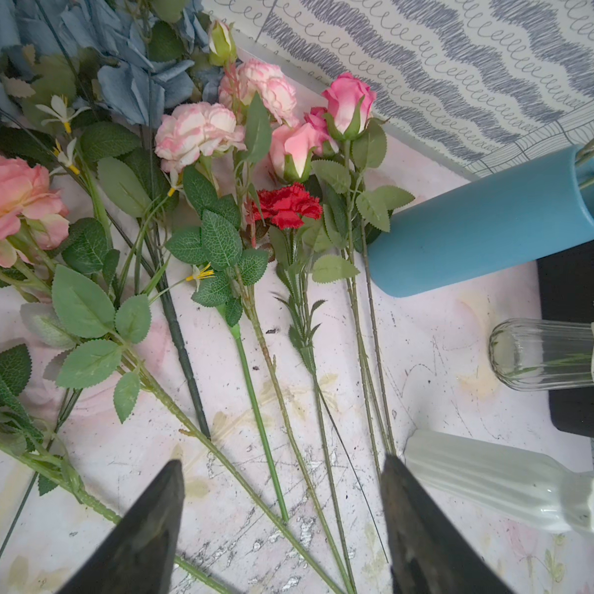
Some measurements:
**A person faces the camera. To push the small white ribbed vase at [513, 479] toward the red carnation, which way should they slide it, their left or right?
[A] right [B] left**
A

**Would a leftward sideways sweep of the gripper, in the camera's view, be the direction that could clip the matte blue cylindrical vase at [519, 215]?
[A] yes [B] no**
B

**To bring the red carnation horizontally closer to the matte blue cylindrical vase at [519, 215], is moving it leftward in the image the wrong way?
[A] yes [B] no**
A

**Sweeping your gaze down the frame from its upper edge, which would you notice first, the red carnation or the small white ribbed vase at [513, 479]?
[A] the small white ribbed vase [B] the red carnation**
B

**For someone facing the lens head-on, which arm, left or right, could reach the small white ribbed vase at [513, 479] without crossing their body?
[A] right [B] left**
B

